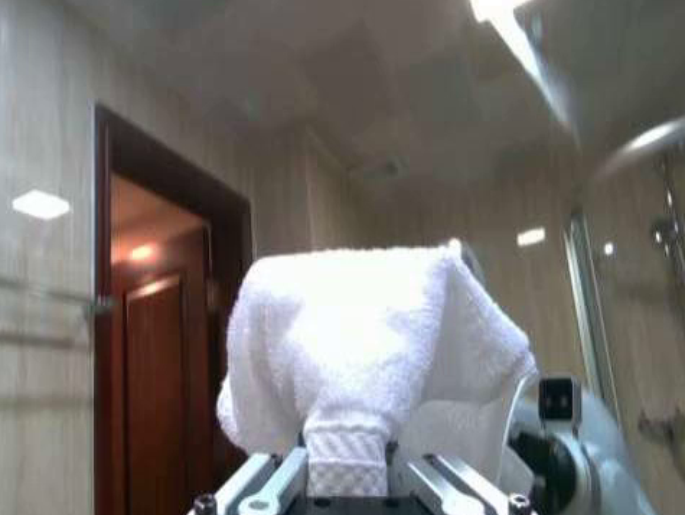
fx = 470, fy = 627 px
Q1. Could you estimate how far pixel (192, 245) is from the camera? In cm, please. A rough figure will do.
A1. Roughly 217 cm.

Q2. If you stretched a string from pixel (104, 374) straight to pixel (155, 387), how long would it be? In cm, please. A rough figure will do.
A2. roughly 84 cm

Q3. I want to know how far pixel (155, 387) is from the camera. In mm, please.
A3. About 2124 mm from the camera.

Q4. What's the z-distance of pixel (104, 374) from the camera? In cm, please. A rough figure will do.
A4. Depth: 133 cm.

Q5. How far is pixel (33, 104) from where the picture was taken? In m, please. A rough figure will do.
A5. Roughly 1.28 m from the viewpoint.

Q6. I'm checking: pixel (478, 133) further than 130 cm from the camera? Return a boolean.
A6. True

